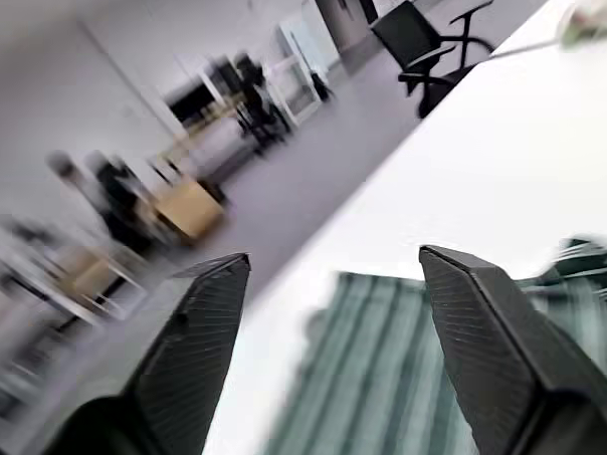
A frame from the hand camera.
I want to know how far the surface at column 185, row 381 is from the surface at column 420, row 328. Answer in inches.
11.4 in
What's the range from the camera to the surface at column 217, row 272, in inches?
3.1 in
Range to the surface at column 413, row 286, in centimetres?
34.5 cm
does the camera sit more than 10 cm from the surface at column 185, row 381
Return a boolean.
false
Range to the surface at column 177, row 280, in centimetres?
7.2 cm
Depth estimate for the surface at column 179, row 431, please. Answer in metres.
0.060 m
